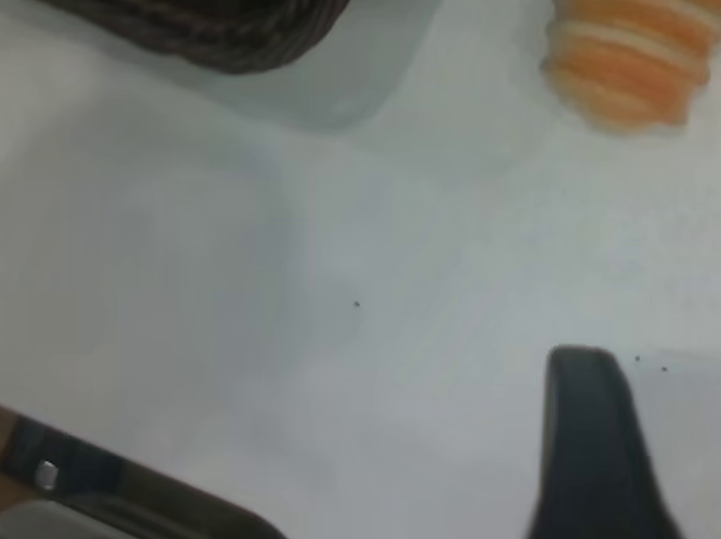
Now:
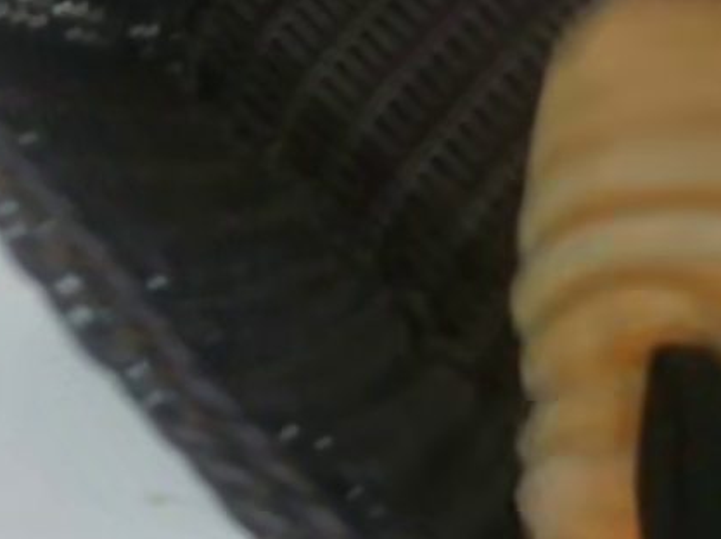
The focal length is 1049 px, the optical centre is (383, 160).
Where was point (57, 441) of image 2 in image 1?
out of view
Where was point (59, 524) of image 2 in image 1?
out of view
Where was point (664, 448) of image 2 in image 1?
on the gripper
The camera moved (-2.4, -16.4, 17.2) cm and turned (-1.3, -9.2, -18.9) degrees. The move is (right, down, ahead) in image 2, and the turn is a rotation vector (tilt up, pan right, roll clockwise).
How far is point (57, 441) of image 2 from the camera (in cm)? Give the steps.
In image 1: out of view, so can't triangulate
Depth ≈ 31.4 cm
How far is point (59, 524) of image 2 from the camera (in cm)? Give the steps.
In image 1: out of view, so can't triangulate
Depth ≈ 30.7 cm
